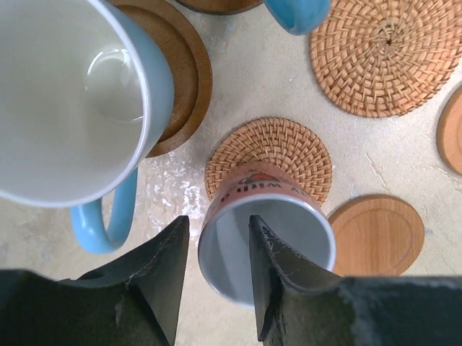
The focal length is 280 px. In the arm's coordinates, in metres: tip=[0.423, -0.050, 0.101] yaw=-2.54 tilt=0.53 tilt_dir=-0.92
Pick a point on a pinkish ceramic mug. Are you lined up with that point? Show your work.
Pinkish ceramic mug: at (249, 186)
Where the gripper would land: (219, 222)
Gap right in the image ≈ 0.016 m
Gap up in the image ≈ 0.019 m
Image right, in the arm's axes = (cos(yaw), sin(yaw)) = (cos(-2.54), sin(-2.54)) = (-0.824, -0.566)
Image up, in the arm's axes = (-sin(yaw), cos(yaw)) = (0.566, -0.824)
Move = gap right × image right + gap up × image up = 0.016 × (-0.824, -0.566) + 0.019 × (0.566, -0.824) = (-0.002, -0.025) m
Target = tip + move = (0.423, -0.050) + (-0.002, -0.025) = (0.421, -0.075) m
Length of the move = √((-0.002)² + (-0.025)²) = 0.025 m
Lined up (within 0.02 m)? 0.025 ≥ 0.02, so no
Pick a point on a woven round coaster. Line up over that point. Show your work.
Woven round coaster: at (268, 144)
Where the gripper would land: (219, 222)
Gap right in the image ≈ 0.033 m
Gap up in the image ≈ 0.027 m
Image right, in the arm's axes = (cos(yaw), sin(yaw)) = (cos(-2.54), sin(-2.54)) = (-0.824, -0.566)
Image up, in the arm's axes = (-sin(yaw), cos(yaw)) = (0.566, -0.824)
Move = gap right × image right + gap up × image up = 0.033 × (-0.824, -0.566) + 0.027 × (0.566, -0.824) = (-0.012, -0.041) m
Target = tip + move = (0.423, -0.050) + (-0.012, -0.041) = (0.411, -0.091) m
Length of the move = √((-0.012)² + (-0.041)²) = 0.043 m
Lined up already (within 0.02 m)? 0.043 ≥ 0.02, so no
